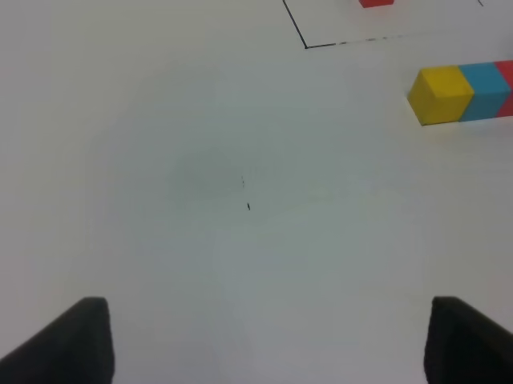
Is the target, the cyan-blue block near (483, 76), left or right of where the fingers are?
Pretty sure it's right.
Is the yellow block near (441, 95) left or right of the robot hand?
Hmm, right.
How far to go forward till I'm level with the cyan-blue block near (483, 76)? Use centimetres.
Something like 36.4 centimetres.
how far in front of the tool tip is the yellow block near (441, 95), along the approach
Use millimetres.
The yellow block near (441, 95): 341 millimetres.
